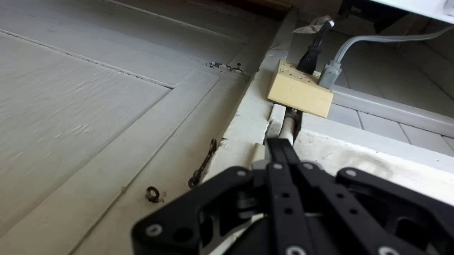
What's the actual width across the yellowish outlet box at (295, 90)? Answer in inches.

3.5 inches or so.

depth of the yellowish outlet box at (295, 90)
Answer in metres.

Around 0.360 metres.

